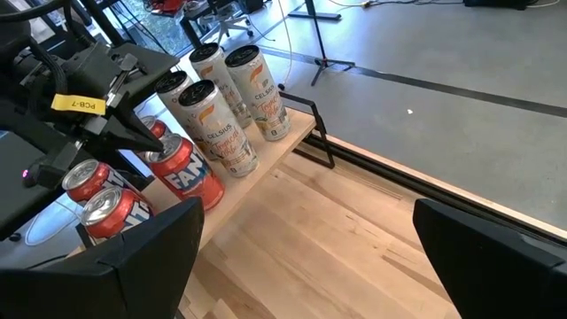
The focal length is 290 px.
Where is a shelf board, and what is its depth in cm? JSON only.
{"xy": [272, 151], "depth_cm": 49.5}
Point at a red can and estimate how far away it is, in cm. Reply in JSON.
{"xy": [180, 167], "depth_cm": 37.5}
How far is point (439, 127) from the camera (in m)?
1.694
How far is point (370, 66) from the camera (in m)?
2.310
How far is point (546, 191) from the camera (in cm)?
127.5
